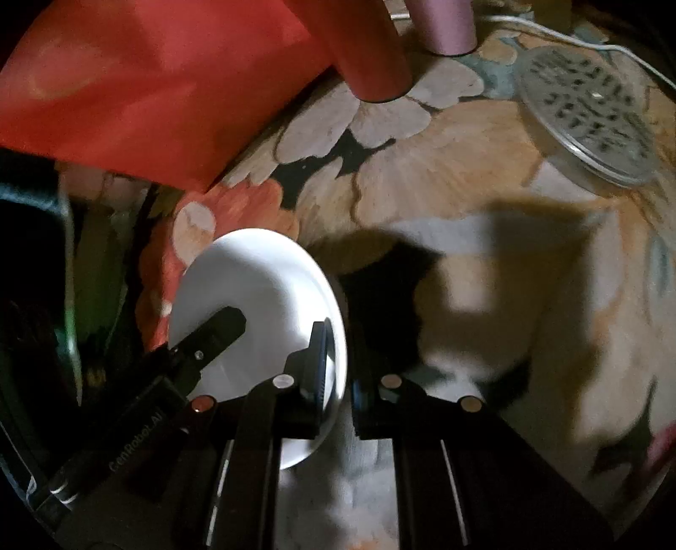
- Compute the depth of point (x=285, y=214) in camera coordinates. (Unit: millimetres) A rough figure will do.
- around 224 mm
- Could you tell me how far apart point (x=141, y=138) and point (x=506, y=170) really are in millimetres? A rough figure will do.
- around 305 mm
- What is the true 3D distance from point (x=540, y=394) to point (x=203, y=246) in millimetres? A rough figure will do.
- around 347 mm
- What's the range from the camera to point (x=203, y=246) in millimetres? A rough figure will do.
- around 275 mm
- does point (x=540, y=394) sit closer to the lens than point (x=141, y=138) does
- yes
